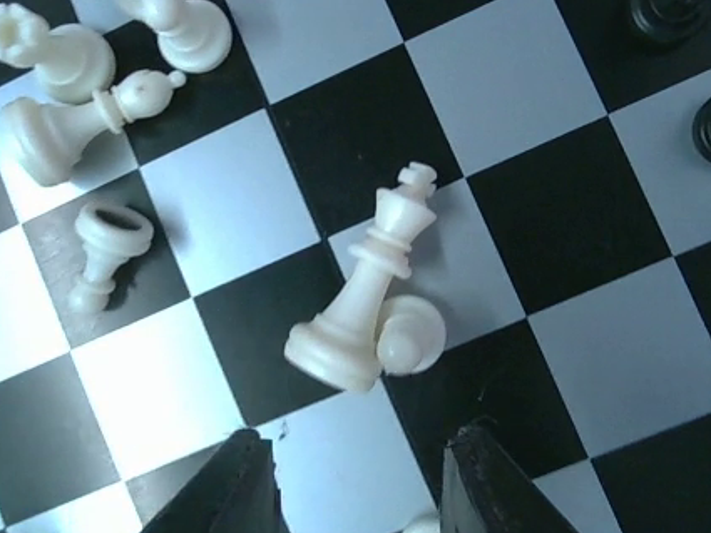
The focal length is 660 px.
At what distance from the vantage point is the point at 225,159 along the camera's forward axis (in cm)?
14.3

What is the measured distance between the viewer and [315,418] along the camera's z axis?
14.3 cm

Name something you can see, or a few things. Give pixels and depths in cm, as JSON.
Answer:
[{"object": "white king", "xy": [367, 289], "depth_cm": 12.8}, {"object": "pawn", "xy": [404, 340], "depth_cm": 12.5}]

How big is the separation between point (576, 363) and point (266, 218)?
71mm

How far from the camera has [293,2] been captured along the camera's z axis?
0.139 metres

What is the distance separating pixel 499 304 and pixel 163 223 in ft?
0.246

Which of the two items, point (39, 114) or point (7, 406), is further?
point (7, 406)

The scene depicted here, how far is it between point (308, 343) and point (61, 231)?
0.218ft

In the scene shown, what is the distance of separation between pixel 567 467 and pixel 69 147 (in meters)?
0.123

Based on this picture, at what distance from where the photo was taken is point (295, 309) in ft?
0.466

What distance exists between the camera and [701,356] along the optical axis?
132 mm

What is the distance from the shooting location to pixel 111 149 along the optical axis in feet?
0.478

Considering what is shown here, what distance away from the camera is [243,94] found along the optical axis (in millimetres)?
141

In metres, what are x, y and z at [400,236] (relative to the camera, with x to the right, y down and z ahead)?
(0.009, -0.006, 0.129)

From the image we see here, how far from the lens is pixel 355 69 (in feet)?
0.453

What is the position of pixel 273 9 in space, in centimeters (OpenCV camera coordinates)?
(-1.8, -5.6, 14.0)
